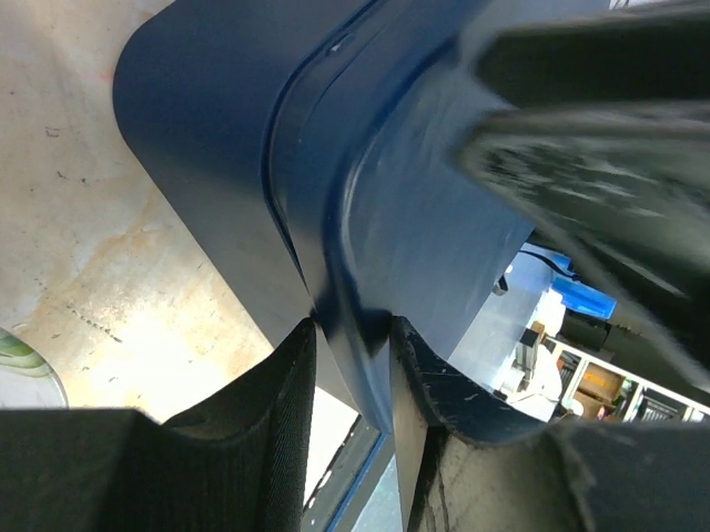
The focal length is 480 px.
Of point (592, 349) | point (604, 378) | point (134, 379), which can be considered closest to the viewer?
point (134, 379)

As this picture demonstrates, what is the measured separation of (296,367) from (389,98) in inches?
2.36

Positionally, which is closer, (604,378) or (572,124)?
(572,124)

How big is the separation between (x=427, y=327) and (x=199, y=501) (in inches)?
5.50

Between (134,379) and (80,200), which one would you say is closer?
(80,200)

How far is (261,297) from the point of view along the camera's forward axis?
0.163 metres

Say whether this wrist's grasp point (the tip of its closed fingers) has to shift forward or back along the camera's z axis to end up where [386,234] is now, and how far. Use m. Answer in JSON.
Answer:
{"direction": "back", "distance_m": 0.029}

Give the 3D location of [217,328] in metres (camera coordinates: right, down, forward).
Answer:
(-0.053, 0.024, 0.184)

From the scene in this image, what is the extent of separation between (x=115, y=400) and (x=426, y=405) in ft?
0.393

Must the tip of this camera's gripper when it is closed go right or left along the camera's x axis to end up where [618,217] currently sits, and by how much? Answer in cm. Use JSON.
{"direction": "right", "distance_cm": 5.0}

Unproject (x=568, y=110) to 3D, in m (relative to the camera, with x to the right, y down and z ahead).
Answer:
(0.037, -0.027, 0.084)

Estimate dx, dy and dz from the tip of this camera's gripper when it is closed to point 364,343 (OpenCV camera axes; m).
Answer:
(0.003, 0.003, -0.013)

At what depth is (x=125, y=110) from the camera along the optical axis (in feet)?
0.379

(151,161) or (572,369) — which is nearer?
(151,161)

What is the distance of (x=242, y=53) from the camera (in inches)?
4.00

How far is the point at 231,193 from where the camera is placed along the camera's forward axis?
114mm

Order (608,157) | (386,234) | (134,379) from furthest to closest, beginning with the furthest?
(134,379), (386,234), (608,157)

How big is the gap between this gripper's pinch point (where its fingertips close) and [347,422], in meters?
0.210

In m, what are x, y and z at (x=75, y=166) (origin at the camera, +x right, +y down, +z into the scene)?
(-0.069, -0.024, 0.117)

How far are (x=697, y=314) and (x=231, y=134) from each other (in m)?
0.106

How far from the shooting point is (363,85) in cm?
9.5

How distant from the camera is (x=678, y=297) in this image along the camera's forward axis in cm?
10.1

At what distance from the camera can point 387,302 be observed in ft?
0.455

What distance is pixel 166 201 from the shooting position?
5.63 inches

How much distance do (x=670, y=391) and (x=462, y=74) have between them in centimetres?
396.6

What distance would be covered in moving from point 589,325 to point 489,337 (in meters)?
4.033

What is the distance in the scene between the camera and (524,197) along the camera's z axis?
0.307 feet
